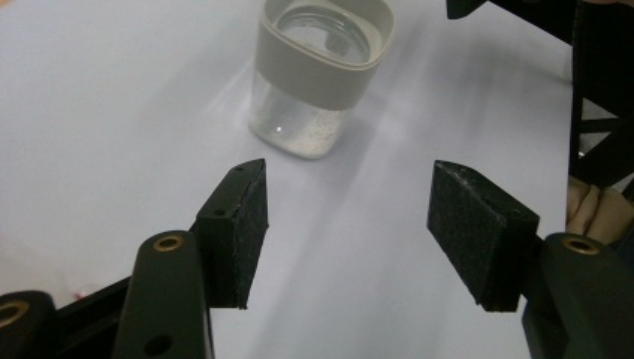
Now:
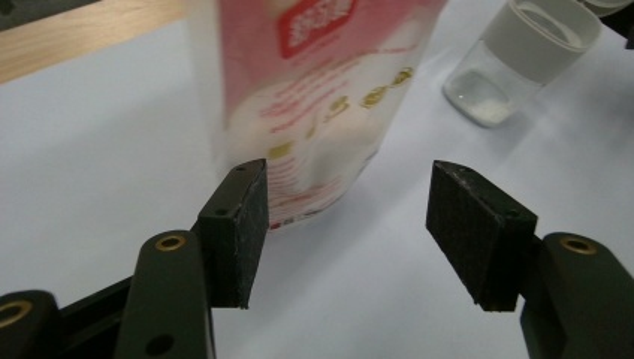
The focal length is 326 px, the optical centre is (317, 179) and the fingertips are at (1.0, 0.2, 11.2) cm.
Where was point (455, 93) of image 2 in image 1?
[262, 129]
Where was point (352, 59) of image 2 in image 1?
out of view
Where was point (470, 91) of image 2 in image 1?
[282, 124]
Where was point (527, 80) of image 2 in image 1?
[326, 111]
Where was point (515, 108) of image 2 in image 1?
[334, 136]
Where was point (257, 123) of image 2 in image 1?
out of view
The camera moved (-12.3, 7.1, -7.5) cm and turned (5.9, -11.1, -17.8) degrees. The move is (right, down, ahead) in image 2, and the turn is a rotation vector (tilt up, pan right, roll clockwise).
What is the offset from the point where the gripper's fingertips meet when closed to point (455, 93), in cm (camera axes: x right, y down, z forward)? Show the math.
Same point in image 1: (262, 129)
Lens distortion: small
Corrected for the turn = (262, 129) rotated by (-5.9, 11.1, 17.8) degrees = (337, 158)
Disparity in x = 337 − 455 = -118 px
Pixels from centre = 337 − 317 = 20 px
Depth = (focal length × move right − pixels from centre × move ahead) ÷ disparity = (326 × (-12.3) − 20 × (-7.5)) ÷ (-118) = (-4009.8 − (-150)) ÷ (-118) = -3859.8 ÷ (-118) = 32.7 cm
Right of the camera ≈ 14.0 cm
Down from the camera ≈ -8.7 cm
From the fingertips = (right, down, depth) − fingertips = (14.0, -8.7, 32.7) − (1.0, 0.2, 11.2) = (13.0, -8.9, 21.5) cm
Would the fingertips close on that exact spot? no
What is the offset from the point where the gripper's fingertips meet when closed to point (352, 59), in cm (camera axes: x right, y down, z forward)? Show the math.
Same point in image 1: out of view, so can't triangulate
Depth by eye ≈ 12.1 cm
Right of the camera = (x − centre x) × depth ÷ focal length = (352 − 317) × 12.1 ÷ 326 = 1.3 cm
Down from the camera = (y − centre y) × depth ÷ focal length = (59 − 179) × 12.1 ÷ 326 = -4.5 cm
From the fingertips = (right, down, depth) − fingertips = (1.3, -4.5, 12.1) − (1.0, 0.2, 11.2) = (0.3, -4.7, 0.9) cm
Would the fingertips close on that exact spot? no
